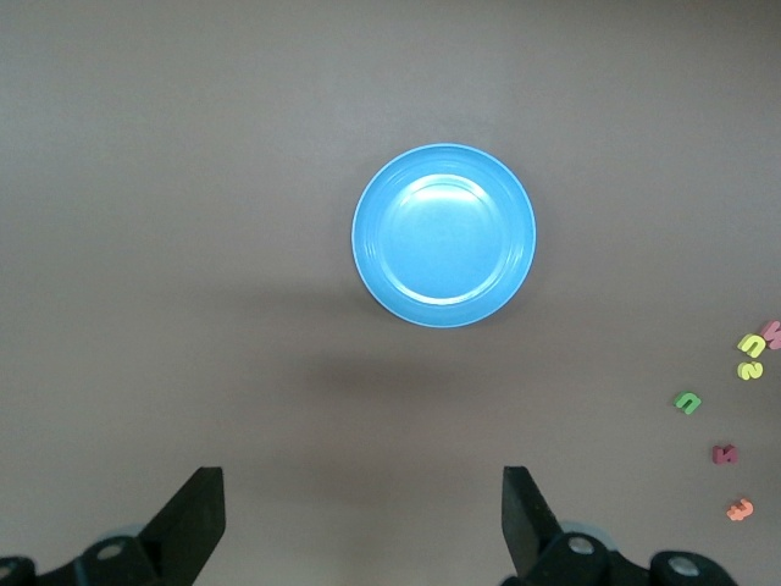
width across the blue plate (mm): 196
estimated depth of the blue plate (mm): 526
